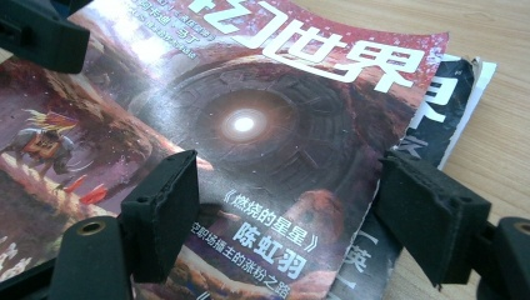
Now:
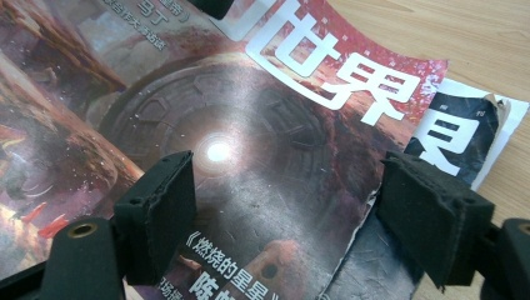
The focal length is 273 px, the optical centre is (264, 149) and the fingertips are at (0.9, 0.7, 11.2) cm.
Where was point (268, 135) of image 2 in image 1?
[289, 107]
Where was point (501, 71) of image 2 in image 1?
[470, 46]
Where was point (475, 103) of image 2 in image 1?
[453, 64]
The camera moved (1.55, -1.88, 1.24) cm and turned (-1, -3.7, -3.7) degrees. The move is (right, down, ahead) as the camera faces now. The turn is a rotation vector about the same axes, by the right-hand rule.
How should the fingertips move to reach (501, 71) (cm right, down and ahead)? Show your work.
Same point in image 1: (470, 46)
Lens distortion: small, but the shift is too small to rely on once the turn is undone
Depth ≈ 17.2 cm
Right of the camera ≈ 15.1 cm
Down from the camera ≈ -5.0 cm
Offset = (right, down, depth) - fingertips = (15.1, -5.0, 17.2) - (0.9, 0.7, 11.2) = (14.2, -5.7, 6.0) cm
Would closing now pinch that exact spot? no
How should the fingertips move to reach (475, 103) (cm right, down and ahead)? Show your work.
Same point in image 1: (453, 64)
Lens distortion: small
With the camera's turn undone = (453, 64) rotated by (1, 3.7, 3.7) degrees = (487, 68)
Parallax in y = 68 - 103 = -35 px
Pixels from centre = 68 - 149 = -81 px
Depth = (focal length · move down - pixels from centre · move ahead) / parallax = (273 · (-1.88) - (-81) · 1.24) / (-35) = (-513.24 - (-100.44)) / (-35) = -412.8 / (-35) = 11.8 cm
Right of the camera = (x - centre x) · depth / focal length = (475 - 264) · 11.8 / 273 = 9.1 cm
Down from the camera = (y - centre y) · depth / focal length = (103 - 149) · 11.8 / 273 = -2.0 cm
Offset = (right, down, depth) - fingertips = (9.1, -2.0, 11.8) - (0.9, 0.7, 11.2) = (8.2, -2.7, 0.6) cm
Would closing now pinch that exact spot? no
